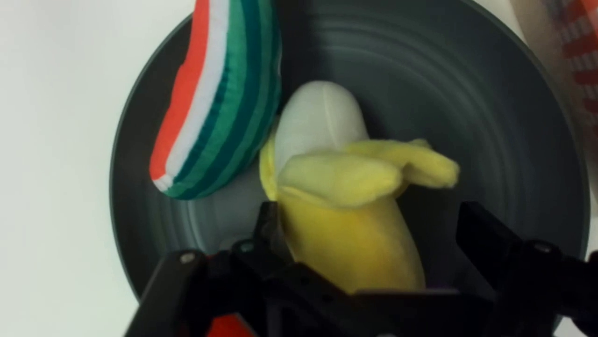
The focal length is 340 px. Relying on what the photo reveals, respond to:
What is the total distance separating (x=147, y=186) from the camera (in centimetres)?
22.0

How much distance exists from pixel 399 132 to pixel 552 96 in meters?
0.07

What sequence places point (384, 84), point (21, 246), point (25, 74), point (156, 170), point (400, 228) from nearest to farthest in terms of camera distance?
point (400, 228) → point (156, 170) → point (384, 84) → point (25, 74) → point (21, 246)

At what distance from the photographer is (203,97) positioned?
145 mm

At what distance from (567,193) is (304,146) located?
12.4 centimetres

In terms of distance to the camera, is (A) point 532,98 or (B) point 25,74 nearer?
(A) point 532,98

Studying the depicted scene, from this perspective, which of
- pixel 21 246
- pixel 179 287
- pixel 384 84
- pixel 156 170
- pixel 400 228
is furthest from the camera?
pixel 21 246

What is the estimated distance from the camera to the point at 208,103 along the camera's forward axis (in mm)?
145

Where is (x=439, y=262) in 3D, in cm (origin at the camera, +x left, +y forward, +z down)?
(-8.0, 19.7, 5.3)

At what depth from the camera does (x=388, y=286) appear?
5.08 inches

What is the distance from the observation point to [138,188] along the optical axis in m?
0.22

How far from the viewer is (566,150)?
0.15 meters

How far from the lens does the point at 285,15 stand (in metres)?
0.18

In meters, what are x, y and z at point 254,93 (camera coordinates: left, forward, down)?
(0.020, 0.151, -0.033)

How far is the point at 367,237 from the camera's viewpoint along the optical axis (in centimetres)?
13.3

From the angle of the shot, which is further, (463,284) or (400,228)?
(463,284)

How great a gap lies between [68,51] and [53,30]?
0.02 meters

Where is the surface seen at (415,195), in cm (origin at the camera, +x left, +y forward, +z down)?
(-6.7, 20.0, 1.5)

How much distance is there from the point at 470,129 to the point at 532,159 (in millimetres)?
31

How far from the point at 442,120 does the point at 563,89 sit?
0.05 meters

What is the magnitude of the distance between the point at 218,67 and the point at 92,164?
0.18 m

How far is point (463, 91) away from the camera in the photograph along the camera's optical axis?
17.4 centimetres

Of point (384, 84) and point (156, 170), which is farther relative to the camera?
point (384, 84)
